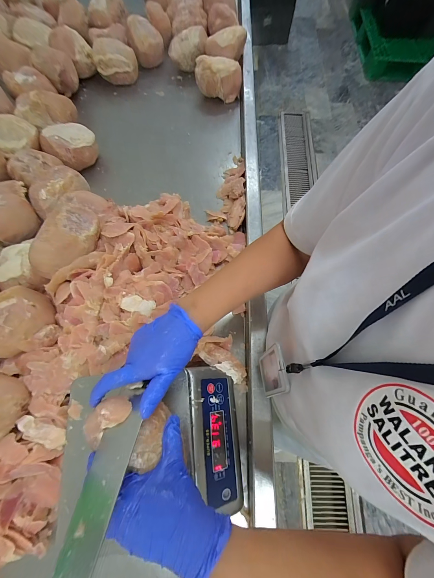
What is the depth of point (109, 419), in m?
0.280
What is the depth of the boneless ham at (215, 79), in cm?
77.9
